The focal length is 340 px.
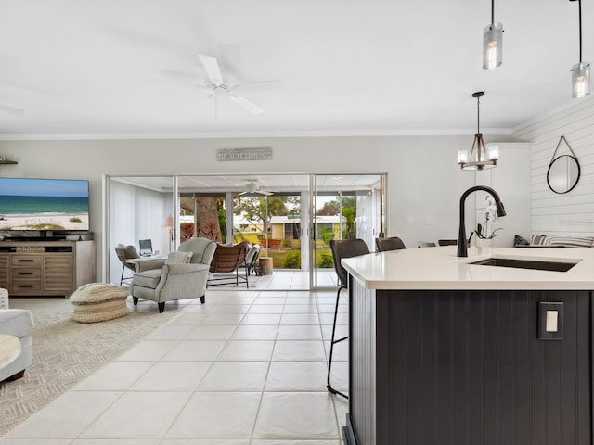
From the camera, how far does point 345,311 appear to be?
13.1 feet

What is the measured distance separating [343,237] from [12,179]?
6.09 meters

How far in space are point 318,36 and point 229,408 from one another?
2716mm

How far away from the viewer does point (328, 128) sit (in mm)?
5160

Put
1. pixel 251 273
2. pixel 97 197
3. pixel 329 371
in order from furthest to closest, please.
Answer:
pixel 251 273
pixel 97 197
pixel 329 371

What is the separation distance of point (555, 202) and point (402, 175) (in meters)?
1.97

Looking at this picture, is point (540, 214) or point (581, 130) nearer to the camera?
point (581, 130)

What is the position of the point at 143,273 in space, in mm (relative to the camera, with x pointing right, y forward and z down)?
(-2020, 4418, 665)

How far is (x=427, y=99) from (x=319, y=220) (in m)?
4.26

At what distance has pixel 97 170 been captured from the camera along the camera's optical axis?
5410 mm

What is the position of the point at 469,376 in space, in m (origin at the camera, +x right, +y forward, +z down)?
(0.56, 1.09, 0.50)

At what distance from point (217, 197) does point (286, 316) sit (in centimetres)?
560

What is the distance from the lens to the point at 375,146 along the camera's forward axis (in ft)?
17.4

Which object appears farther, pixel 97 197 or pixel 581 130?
pixel 97 197

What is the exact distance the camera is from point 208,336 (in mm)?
3275

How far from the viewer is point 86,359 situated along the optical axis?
2709 millimetres

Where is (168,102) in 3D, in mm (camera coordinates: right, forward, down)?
(-1555, 4062, -1454)

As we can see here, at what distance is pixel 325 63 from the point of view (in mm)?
3107

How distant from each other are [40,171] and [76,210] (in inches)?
36.6

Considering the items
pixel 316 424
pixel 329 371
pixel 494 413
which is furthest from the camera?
pixel 329 371

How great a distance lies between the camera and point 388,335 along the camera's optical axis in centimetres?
109

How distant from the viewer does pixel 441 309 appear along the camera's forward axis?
1090 mm
